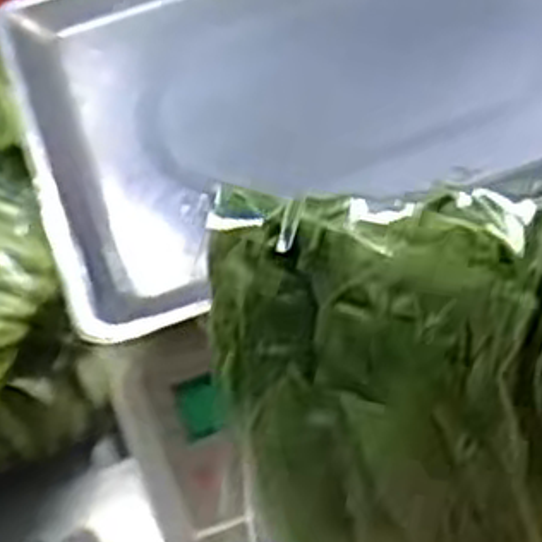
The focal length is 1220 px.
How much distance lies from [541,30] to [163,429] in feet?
0.998

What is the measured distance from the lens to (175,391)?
574 millimetres

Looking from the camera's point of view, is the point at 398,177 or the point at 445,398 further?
the point at 398,177

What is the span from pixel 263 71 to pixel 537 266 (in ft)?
1.049

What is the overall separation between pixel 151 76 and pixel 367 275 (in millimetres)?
302

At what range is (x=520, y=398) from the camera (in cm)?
40.1

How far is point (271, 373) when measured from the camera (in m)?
0.436

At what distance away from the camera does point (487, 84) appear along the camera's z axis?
64.3 cm

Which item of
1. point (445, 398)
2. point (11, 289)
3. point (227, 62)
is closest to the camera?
point (445, 398)

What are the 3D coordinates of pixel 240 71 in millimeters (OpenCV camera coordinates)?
(-17, -113, 686)

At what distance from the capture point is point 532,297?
15.67 inches

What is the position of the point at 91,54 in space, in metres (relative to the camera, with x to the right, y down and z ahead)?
(-0.098, -0.119, 0.670)

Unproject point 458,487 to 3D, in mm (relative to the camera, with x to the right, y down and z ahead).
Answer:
(64, 73, 417)

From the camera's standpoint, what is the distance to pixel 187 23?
0.690m

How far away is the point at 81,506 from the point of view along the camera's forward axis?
2.084 ft

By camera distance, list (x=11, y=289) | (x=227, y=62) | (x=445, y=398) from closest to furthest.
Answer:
(x=445, y=398), (x=11, y=289), (x=227, y=62)

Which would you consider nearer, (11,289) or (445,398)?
(445,398)

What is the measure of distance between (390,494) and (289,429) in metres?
0.042

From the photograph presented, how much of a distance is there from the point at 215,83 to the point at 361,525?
1.019ft

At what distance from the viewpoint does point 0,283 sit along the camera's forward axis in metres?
0.588

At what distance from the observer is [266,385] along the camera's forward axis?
43.9cm

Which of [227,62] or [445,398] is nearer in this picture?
[445,398]

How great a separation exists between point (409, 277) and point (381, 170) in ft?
0.769
